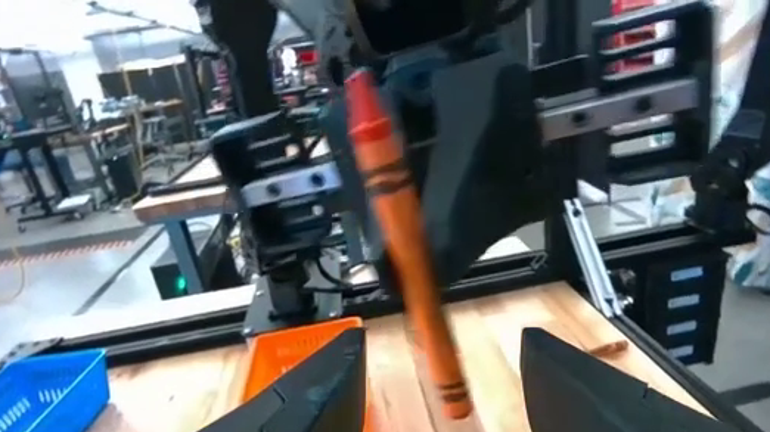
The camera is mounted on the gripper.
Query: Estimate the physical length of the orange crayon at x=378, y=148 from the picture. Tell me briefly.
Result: Looks like 92 millimeters.
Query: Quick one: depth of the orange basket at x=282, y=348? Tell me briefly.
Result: Approximately 504 millimeters.
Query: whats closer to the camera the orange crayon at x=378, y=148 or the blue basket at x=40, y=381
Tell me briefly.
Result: I'd say the orange crayon.
